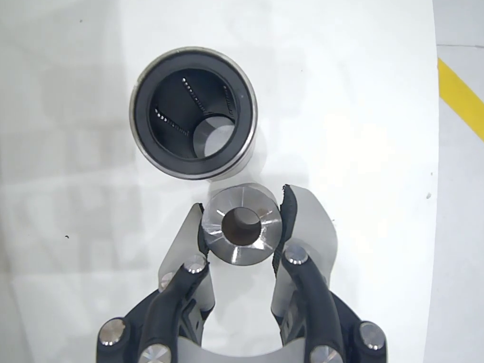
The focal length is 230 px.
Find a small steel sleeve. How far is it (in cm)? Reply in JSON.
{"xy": [262, 233], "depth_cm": 10.3}
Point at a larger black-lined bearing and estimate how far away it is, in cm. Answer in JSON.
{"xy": [194, 113], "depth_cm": 13.6}
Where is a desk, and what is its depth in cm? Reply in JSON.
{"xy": [357, 105], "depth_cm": 15.0}
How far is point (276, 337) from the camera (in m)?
0.172
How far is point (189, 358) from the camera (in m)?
0.060
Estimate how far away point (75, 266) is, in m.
0.171
